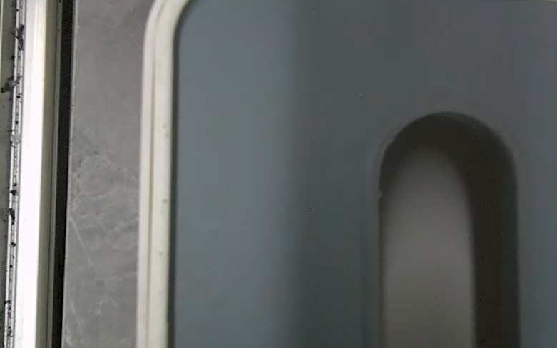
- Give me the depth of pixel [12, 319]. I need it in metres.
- approx. 0.195 m
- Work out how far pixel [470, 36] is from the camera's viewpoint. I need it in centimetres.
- approx. 10.4 cm
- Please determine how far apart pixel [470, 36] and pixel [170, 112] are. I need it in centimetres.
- approx. 6.5 cm
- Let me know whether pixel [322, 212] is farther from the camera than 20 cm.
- no
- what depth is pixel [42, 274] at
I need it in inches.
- approx. 7.7 in
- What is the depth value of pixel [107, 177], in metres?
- approx. 0.201 m
